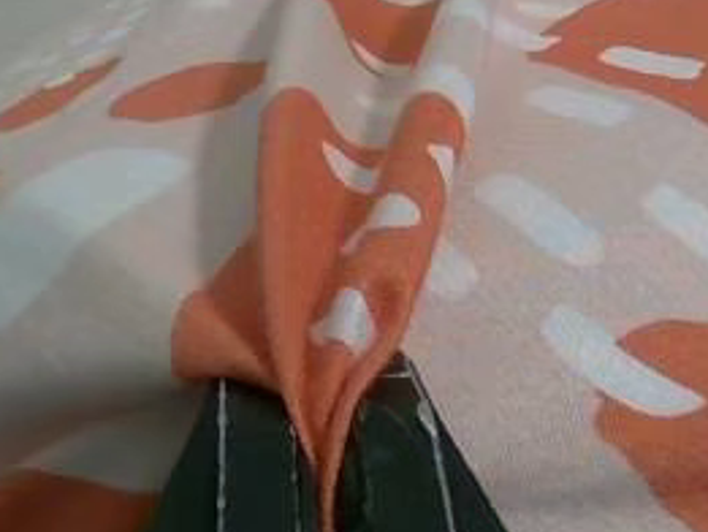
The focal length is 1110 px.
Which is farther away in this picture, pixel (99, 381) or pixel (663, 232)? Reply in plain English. Pixel (663, 232), I'd say.
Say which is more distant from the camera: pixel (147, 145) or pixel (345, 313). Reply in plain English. Pixel (147, 145), I'd say.
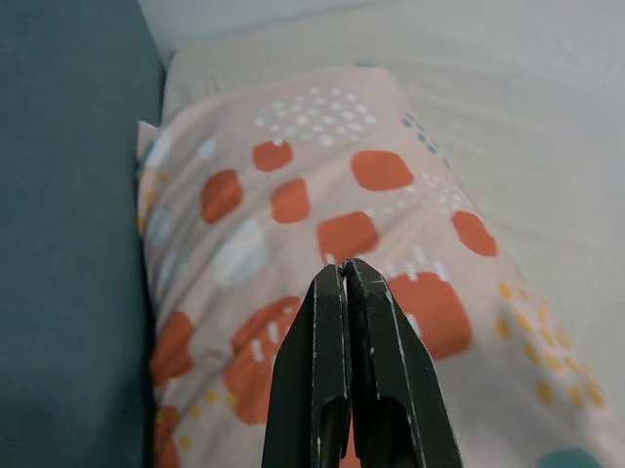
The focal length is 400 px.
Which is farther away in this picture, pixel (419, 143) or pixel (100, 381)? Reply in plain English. Pixel (419, 143), I'd say.
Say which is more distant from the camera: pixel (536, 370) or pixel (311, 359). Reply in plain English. Pixel (536, 370), I'd say.
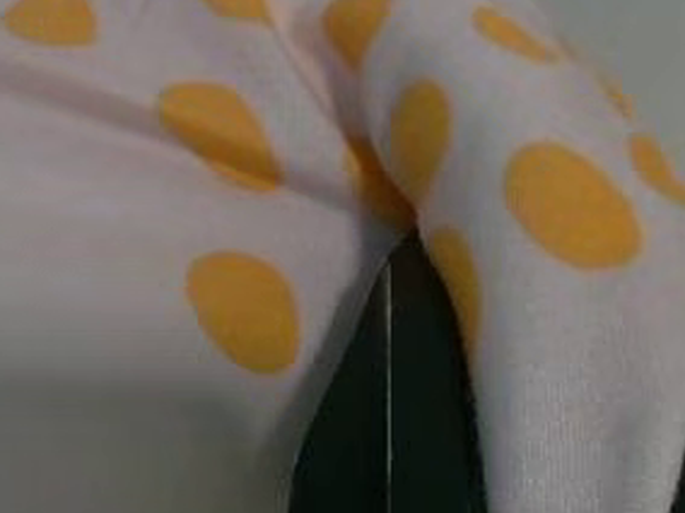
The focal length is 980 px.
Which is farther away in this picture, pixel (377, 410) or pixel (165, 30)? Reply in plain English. Pixel (165, 30), I'd say.
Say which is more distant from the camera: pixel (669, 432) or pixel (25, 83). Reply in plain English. Pixel (25, 83), I'd say.
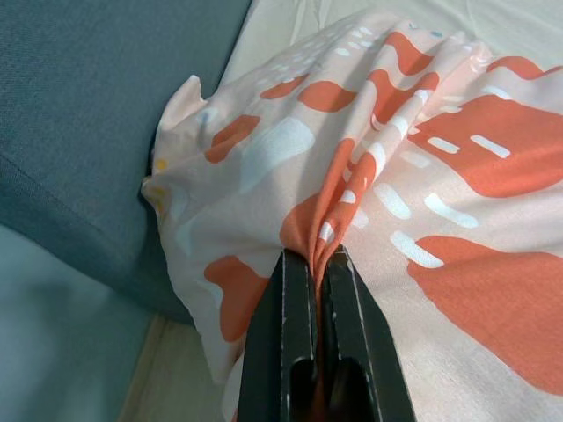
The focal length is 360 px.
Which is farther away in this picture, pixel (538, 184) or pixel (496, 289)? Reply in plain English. Pixel (538, 184), I'd say.
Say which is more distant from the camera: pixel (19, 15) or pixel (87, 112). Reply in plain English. Pixel (87, 112), I'd say.
